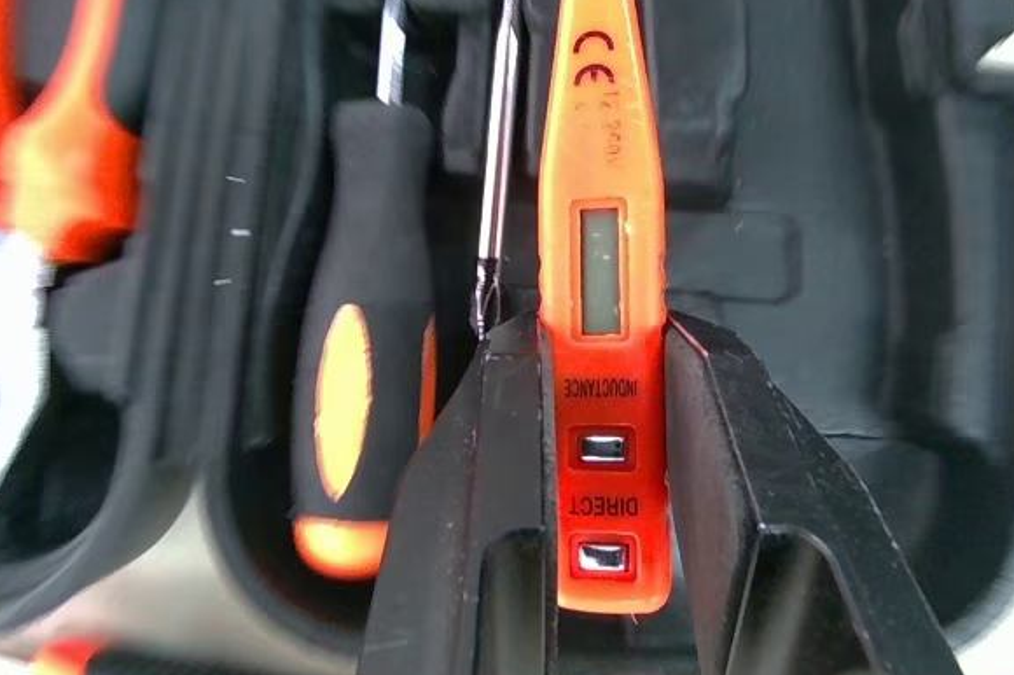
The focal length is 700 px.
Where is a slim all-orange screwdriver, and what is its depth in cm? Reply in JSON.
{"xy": [598, 226], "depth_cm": 9.0}
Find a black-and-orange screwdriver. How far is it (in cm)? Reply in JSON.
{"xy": [355, 420], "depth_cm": 11.3}
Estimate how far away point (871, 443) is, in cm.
13.3
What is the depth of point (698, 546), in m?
0.07
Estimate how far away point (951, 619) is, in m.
0.11
